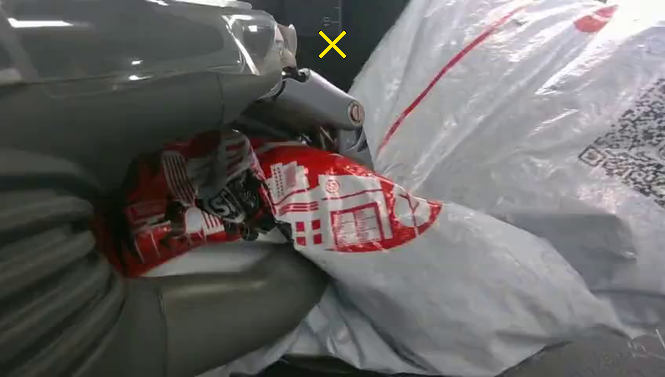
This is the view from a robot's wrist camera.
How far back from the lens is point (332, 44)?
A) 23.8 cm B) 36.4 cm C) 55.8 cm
A
